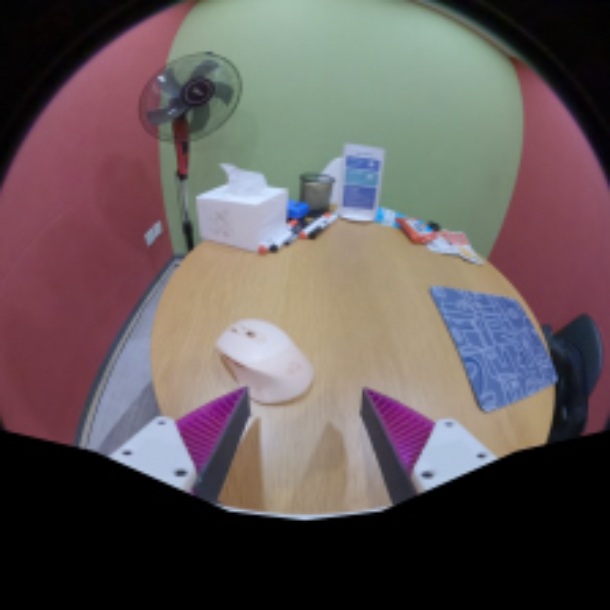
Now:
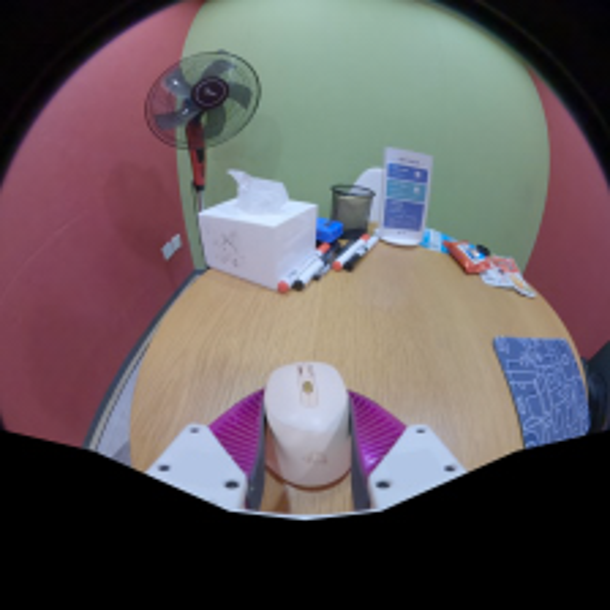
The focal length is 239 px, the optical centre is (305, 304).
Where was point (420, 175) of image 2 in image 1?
[374, 165]
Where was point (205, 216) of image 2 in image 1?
[202, 198]
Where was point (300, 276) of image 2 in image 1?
[275, 242]
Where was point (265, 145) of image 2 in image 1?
[243, 137]
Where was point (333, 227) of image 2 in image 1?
[301, 207]
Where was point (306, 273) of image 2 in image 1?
[279, 240]
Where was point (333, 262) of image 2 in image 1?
[300, 233]
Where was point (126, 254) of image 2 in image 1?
[114, 241]
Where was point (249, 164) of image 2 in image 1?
[227, 155]
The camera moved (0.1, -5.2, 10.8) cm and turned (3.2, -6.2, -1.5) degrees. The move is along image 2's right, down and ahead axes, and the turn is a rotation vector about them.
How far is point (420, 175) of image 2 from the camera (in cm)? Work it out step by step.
Same point in image 1: (374, 165)
Lens distortion: too large to triangulate
Depth by eye: about 37.5 cm
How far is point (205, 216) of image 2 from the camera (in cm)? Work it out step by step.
Same point in image 1: (202, 198)
Lens distortion: too large to triangulate
Depth by eye: about 30.9 cm
